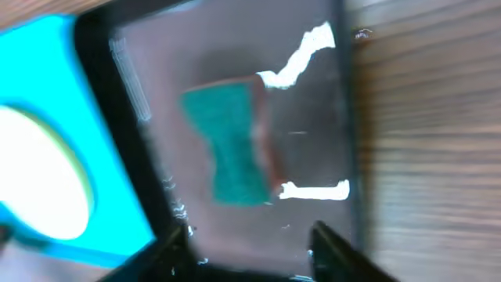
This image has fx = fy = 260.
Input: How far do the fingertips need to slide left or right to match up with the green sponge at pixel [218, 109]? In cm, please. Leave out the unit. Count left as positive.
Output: 2.4
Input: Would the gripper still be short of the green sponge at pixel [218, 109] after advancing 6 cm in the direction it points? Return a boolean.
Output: True
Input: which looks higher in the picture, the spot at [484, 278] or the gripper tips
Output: The gripper tips
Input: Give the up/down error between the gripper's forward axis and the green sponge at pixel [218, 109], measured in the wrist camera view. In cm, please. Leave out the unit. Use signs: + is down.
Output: -1.0
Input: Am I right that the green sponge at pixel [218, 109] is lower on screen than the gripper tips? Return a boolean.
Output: False
